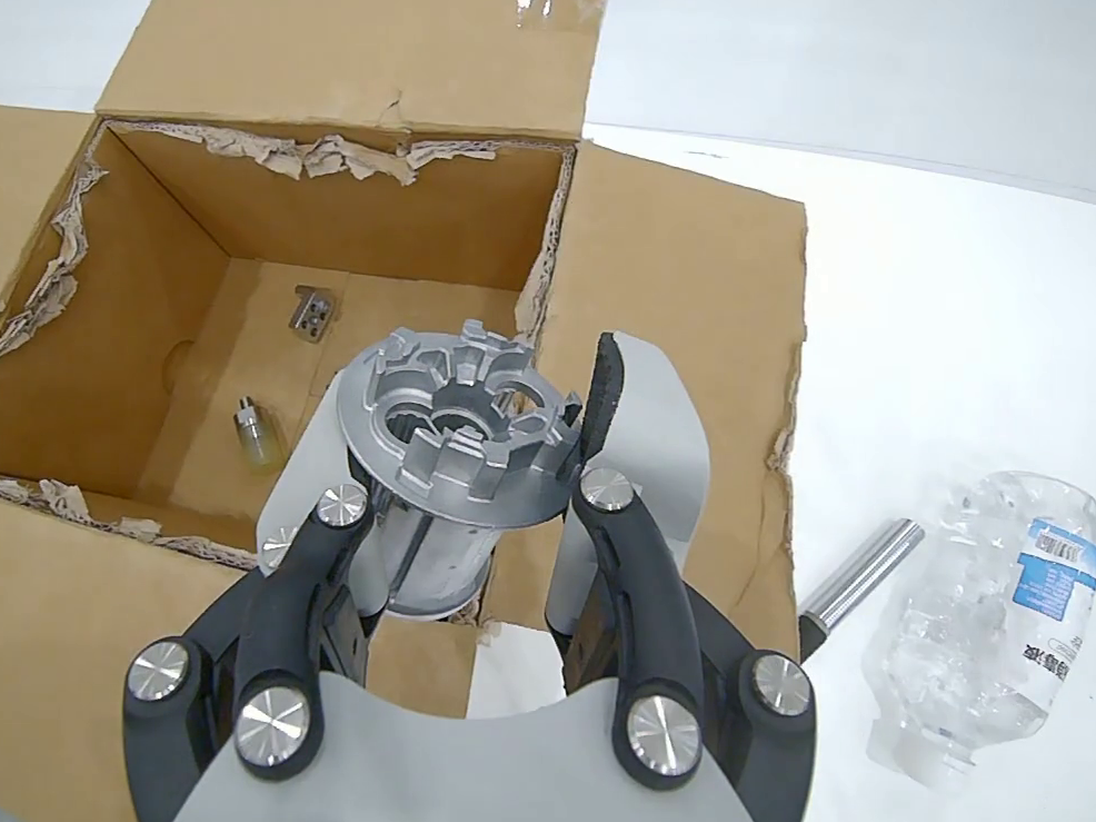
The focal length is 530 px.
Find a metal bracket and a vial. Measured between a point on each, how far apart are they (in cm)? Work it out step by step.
Metal bracket: pixel (314, 313), depth ≈ 41.7 cm
Vial: pixel (255, 437), depth ≈ 38.1 cm
Offset in the image plane ≈ 9.7 cm
Depth offset = 41.7 - 38.1 = 3.6 cm
Straight-line distance = sqrt(offset in the image plane^2 + depth offset^2) = sqrt(9.7^2 + 3.6^2) = 10.3 cm
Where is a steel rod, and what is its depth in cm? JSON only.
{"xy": [858, 566], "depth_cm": 31.7}
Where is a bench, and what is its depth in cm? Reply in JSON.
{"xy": [1030, 329], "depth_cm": 35.8}
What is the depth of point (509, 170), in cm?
29.4
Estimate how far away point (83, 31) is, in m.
1.715
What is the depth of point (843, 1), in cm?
133.0
